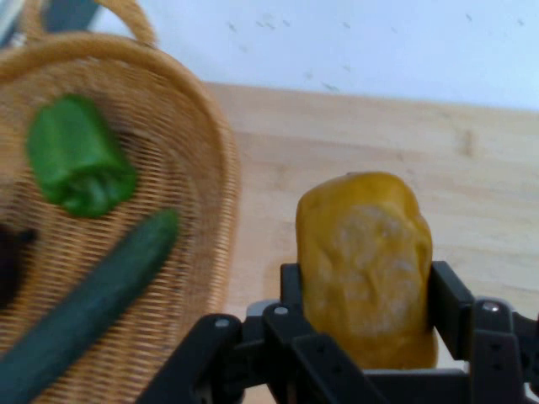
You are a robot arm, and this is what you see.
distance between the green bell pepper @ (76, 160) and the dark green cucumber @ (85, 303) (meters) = 0.100
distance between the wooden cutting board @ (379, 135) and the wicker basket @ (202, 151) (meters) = 0.141
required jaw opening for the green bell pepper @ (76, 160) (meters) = 0.063
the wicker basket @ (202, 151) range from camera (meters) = 0.404
